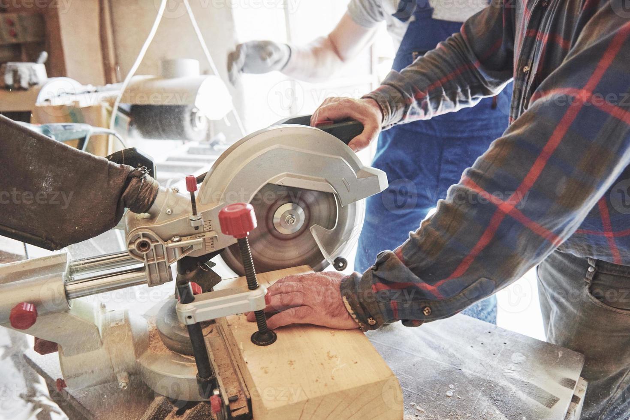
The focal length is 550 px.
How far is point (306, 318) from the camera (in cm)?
63.2
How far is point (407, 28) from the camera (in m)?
1.172
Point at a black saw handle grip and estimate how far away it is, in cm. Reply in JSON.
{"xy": [330, 127], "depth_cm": 77.2}
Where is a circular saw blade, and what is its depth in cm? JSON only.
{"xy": [285, 239], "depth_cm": 75.3}
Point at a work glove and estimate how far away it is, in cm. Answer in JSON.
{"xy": [257, 58], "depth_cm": 144.1}
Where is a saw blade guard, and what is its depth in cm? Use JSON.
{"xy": [300, 174], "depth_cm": 70.5}
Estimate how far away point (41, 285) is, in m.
0.610
